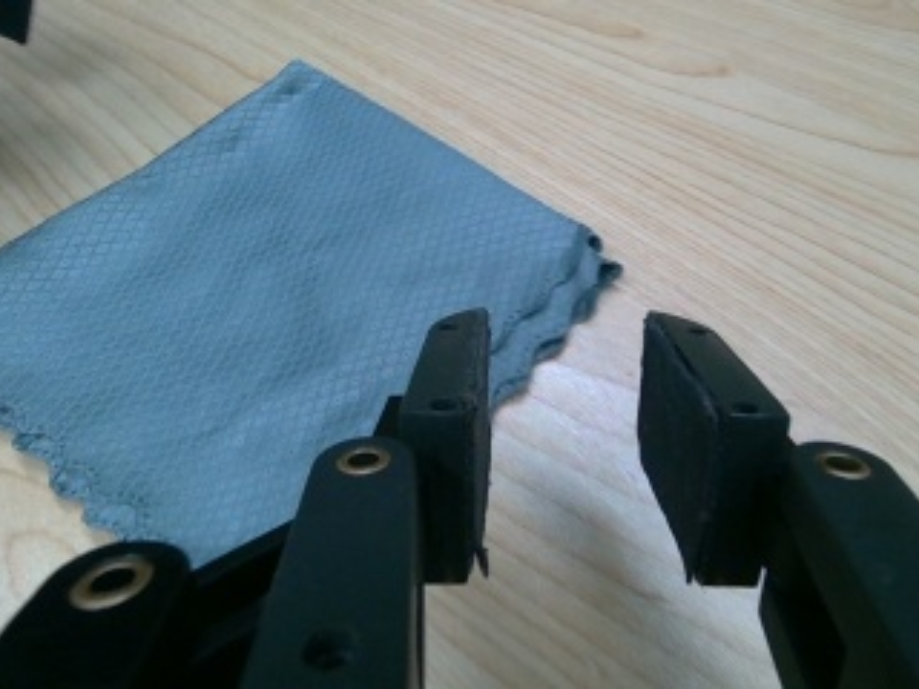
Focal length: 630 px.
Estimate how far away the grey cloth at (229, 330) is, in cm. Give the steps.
Real span: about 13.2 cm
Opposite edges: (27, 451), (491, 175)
Span in the image = sqrt((491 - 27)^2 + (451 - 175)^2) = 540 px
Depth = focal length * real span / span in the image = 630 * 13.2 / 540 = 15.4 cm
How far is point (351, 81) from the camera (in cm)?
20.6
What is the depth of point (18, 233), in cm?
17.6
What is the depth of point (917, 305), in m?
0.152
